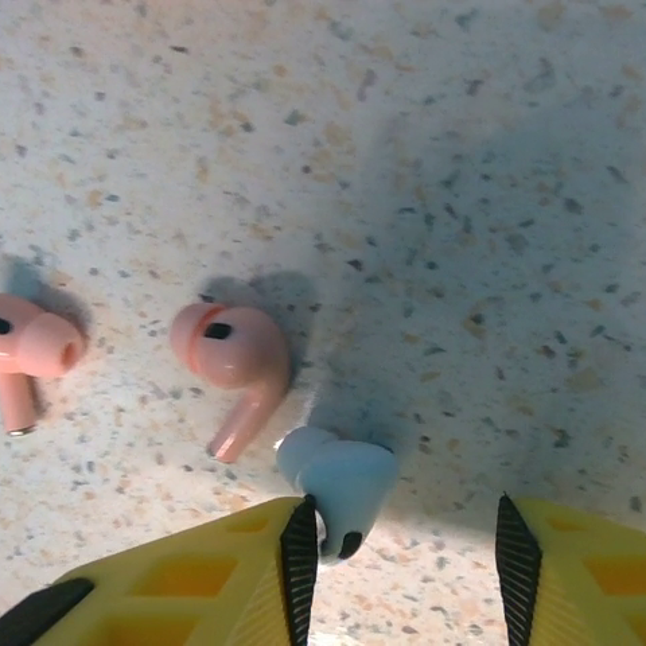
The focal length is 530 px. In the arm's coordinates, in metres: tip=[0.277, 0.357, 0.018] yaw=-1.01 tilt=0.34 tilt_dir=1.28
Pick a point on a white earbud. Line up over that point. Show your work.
White earbud: pixel (339, 485)
Where the gripper would land: (415, 502)
Gap right in the image ≈ -0.010 m
Gap up in the image ≈ 0.009 m
Image right, in the arm's axes = (cos(yaw), sin(yaw)) = (cos(-1.01), sin(-1.01)) = (0.532, -0.847)
Image up, in the arm's axes = (-sin(yaw), cos(yaw)) = (0.847, 0.532)
Move = gap right × image right + gap up × image up = -0.010 × (0.532, -0.847) + 0.009 × (0.847, 0.532) = (0.002, 0.013) m
Target = tip + move = (0.277, 0.357) + (0.002, 0.013) = (0.279, 0.370) m
Distance to move = √(0.002² + 0.013²) = 0.013 m
Already lined up (within 0.02 m)? 0.013 < 0.02, so yes
